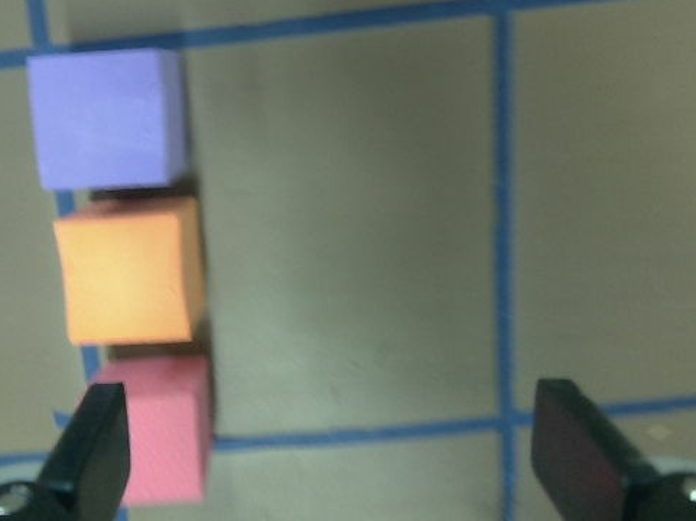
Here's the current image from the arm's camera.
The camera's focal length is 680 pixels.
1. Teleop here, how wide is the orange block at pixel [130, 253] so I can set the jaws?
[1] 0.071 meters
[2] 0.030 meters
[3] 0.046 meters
[1] 0.071 meters
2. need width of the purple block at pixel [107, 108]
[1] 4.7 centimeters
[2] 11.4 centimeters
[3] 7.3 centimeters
[3] 7.3 centimeters
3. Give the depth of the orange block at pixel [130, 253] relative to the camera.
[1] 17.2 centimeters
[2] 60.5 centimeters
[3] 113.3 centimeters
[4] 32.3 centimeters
[4] 32.3 centimeters
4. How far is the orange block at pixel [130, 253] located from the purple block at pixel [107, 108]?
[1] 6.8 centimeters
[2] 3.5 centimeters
[1] 6.8 centimeters
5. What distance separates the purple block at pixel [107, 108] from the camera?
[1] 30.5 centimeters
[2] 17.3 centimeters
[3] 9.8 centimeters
[1] 30.5 centimeters
